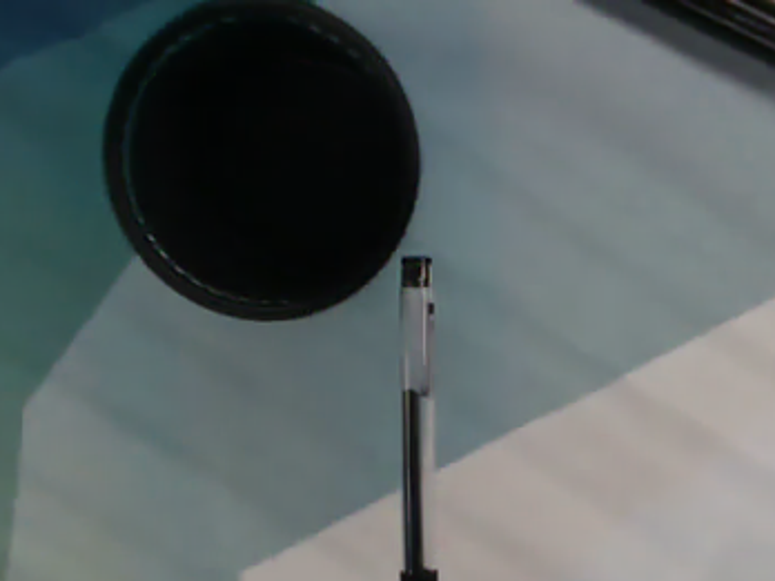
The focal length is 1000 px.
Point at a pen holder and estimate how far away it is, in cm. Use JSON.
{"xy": [259, 136], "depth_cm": 37.8}
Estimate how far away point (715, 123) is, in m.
0.380
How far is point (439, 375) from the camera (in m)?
0.402
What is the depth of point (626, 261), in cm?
39.2
